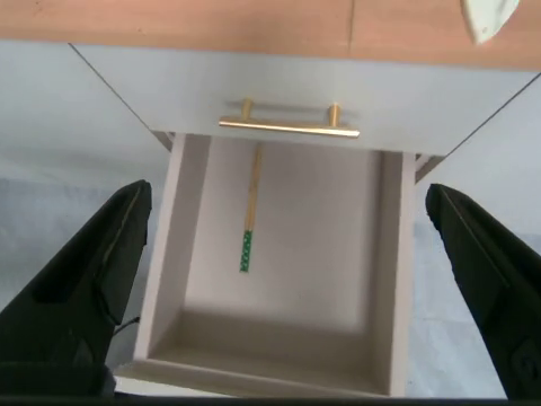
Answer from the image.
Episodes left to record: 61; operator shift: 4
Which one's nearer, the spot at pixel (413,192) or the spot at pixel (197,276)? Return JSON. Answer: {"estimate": "spot at pixel (413,192)"}
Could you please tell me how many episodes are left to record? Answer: There are 61 episodes left to record.
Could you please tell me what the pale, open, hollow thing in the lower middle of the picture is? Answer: An open drawer
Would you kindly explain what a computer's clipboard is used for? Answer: It temporarily holds copied or cut content so that it can be pasted elsewhere.
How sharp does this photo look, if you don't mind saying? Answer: Slightly soft and blurry
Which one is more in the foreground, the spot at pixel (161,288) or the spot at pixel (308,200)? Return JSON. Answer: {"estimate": "spot at pixel (161,288)"}
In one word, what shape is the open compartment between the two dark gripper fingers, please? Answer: Rectangular
